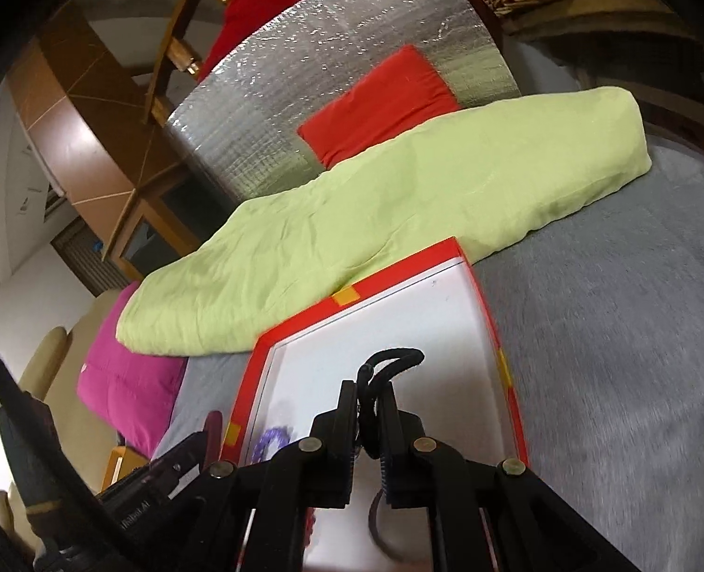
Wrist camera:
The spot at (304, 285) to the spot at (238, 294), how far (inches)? Around 4.0in.
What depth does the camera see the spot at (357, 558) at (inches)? It's about 4.7in away.
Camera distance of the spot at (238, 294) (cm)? Its depth is about 36.0cm.
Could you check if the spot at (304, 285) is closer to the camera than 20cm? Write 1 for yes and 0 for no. 0
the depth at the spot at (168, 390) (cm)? 45.9cm.
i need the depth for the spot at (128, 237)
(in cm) About 79.1cm from the camera.
